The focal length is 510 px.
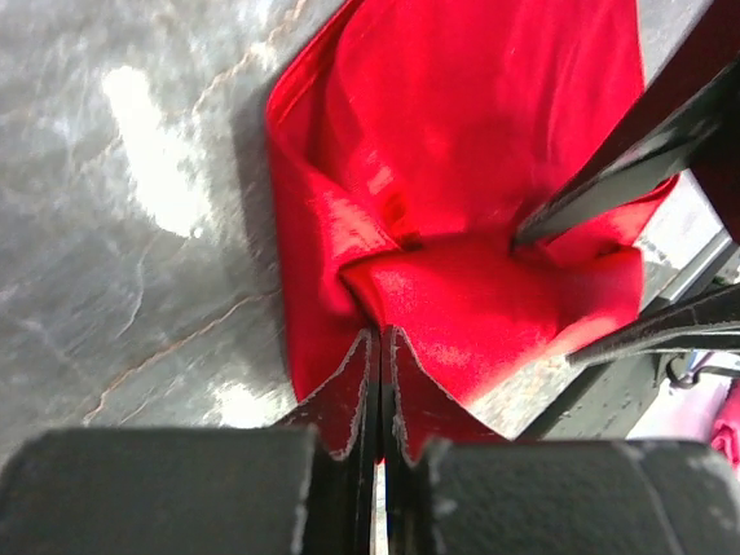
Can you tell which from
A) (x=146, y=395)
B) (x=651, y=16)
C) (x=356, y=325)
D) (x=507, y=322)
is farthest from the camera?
(x=651, y=16)

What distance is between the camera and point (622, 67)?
229 millimetres

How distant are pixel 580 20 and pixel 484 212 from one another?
0.091 meters

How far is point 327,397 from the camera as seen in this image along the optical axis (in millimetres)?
93

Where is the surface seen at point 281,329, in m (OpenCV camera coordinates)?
(-0.026, 0.015, 0.149)

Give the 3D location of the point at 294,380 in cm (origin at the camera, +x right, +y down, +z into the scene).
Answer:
(-2.3, 3.1, 15.5)

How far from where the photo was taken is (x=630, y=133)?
0.171 meters

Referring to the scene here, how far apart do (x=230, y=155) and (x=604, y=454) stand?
11.1cm

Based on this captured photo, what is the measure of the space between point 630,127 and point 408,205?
0.271 ft

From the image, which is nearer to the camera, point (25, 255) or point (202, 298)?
point (25, 255)

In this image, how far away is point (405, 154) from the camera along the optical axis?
160mm

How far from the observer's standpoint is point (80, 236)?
0.349 ft

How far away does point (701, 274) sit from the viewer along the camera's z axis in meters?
0.463

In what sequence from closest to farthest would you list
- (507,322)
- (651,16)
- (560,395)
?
1. (507,322)
2. (651,16)
3. (560,395)

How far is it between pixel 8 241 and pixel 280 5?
3.06 inches

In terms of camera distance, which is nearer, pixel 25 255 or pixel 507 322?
pixel 25 255

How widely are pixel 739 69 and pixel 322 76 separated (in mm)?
125

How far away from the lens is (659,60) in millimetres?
268

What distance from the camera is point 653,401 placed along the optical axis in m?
0.474

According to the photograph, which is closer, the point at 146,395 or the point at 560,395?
the point at 146,395

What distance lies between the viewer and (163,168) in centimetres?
11.3

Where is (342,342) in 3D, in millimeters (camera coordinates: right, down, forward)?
(-8, 19, 150)
